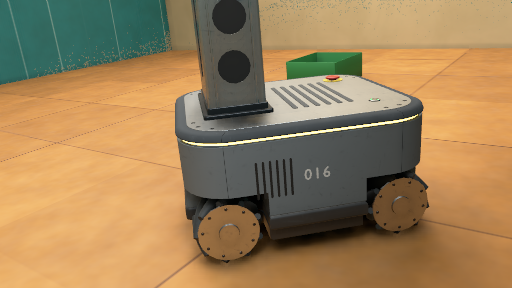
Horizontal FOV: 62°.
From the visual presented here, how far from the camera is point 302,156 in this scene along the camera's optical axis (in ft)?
2.373

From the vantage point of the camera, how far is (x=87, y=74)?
3.338 m

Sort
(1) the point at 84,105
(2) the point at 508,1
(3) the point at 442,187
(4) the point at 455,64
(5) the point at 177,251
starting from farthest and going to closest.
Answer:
1. (2) the point at 508,1
2. (4) the point at 455,64
3. (1) the point at 84,105
4. (3) the point at 442,187
5. (5) the point at 177,251

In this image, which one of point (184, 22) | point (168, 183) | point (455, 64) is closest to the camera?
point (168, 183)

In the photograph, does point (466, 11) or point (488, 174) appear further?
point (466, 11)

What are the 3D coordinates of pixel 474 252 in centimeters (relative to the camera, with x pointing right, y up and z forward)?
(38.1, -18.9, 74.5)

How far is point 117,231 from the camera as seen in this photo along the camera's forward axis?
92.4 centimetres

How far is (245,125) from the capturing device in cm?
72.3

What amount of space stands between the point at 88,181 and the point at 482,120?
1.266 m

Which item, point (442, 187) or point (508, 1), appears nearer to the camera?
point (442, 187)

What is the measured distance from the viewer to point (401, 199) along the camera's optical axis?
2.603ft

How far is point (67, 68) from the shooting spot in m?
3.620

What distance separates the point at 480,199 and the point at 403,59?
6.532 feet

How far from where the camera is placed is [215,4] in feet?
2.374

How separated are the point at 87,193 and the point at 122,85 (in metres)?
1.704

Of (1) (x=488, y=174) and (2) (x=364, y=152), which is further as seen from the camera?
(1) (x=488, y=174)

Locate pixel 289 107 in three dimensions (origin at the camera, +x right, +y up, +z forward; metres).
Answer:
(0.064, 0.070, 0.814)

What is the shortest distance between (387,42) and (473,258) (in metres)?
2.771

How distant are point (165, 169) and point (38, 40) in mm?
2744

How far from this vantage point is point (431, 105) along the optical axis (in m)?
1.659

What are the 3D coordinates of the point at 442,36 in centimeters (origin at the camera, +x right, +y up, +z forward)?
(131.6, 75.9, 301.7)

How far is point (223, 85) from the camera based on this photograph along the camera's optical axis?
2.524ft

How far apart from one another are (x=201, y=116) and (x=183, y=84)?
5.943ft
